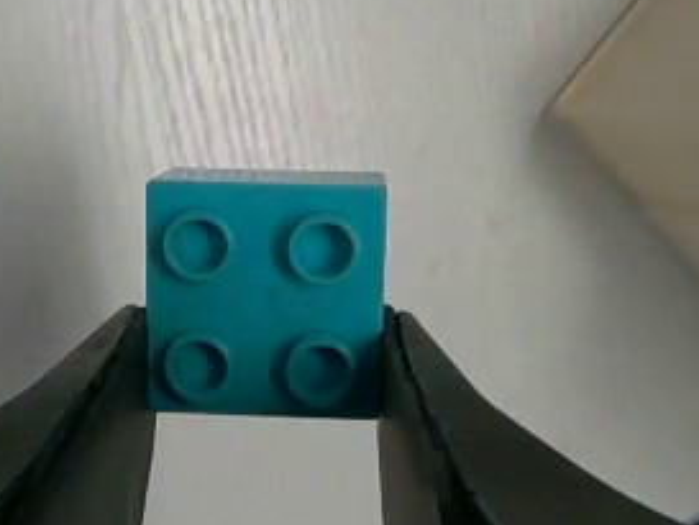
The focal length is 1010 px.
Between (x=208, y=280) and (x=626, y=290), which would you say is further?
(x=626, y=290)

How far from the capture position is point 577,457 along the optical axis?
0.328 m

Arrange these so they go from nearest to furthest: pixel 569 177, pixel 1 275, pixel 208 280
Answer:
pixel 208 280, pixel 1 275, pixel 569 177

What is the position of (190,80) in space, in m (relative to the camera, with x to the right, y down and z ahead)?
(-0.043, -0.049, 0.269)

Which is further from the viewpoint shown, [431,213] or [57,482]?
[431,213]

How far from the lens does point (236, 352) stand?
134 millimetres

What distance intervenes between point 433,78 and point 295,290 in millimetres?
172

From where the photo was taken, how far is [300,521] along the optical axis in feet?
0.982

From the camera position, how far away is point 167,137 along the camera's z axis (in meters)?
0.269

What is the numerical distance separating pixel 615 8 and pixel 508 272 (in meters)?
0.088

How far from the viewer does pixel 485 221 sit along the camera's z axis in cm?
30.4

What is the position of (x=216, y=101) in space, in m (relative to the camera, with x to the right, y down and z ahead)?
(-0.036, -0.044, 0.272)

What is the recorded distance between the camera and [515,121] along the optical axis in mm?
303

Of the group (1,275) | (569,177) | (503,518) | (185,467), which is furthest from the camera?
(569,177)

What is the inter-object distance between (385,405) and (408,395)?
19 millimetres

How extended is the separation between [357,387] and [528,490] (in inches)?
2.12

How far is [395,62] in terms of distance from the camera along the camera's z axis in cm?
28.7

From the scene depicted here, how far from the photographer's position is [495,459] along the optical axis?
3.60 inches

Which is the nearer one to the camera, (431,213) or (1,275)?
(1,275)

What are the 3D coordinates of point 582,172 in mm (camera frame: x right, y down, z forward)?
(72, -28, 313)

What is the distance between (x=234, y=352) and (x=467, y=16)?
0.186 metres

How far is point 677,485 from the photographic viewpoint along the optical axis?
34.2 centimetres
